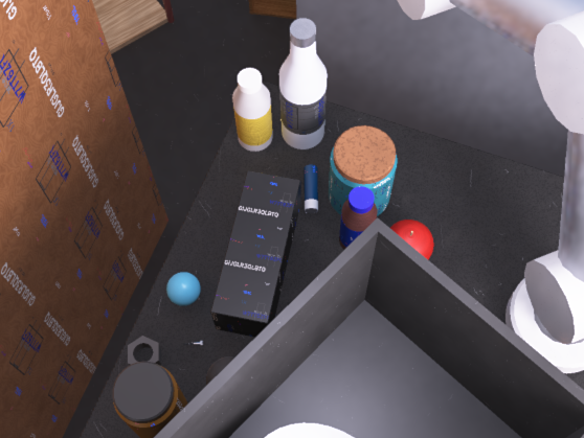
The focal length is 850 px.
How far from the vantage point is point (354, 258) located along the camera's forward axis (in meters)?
0.893

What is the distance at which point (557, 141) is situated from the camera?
144.7 centimetres

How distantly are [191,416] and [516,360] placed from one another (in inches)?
12.98

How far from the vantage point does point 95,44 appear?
4.250 feet

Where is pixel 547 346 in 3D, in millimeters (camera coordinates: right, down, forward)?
(307, 153, 1029)

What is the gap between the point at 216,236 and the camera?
1133 mm

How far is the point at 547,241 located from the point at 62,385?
3.210ft

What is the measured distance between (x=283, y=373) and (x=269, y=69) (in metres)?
1.228

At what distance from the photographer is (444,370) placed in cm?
105.1

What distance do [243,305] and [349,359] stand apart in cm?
15.2

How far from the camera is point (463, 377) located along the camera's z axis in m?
1.021

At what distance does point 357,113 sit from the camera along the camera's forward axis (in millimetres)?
1209

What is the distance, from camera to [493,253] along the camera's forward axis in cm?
111.8

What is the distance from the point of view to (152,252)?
190.1 centimetres

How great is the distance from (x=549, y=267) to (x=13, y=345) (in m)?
0.869

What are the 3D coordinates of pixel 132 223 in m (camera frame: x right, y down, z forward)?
(-0.322, 0.008, 1.714)

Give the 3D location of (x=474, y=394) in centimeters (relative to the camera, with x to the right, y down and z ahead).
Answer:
(22.1, 21.2, 103.2)
